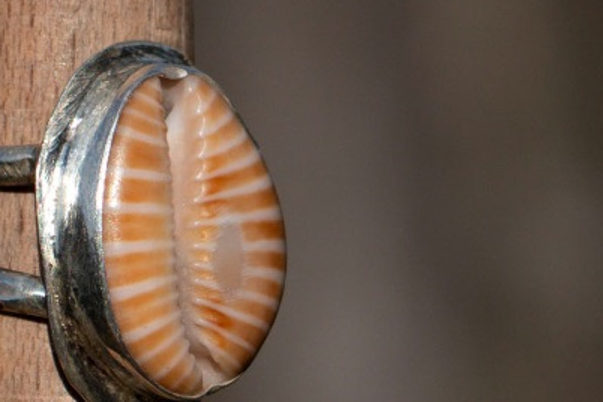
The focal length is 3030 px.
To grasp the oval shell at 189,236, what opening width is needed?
I'd put it at 0.013 m.

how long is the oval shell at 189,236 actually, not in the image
It's about 0.022 m long.

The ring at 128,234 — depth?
That's 0.209 m.

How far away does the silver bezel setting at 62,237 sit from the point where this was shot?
The silver bezel setting at 62,237 sits about 0.210 m away.

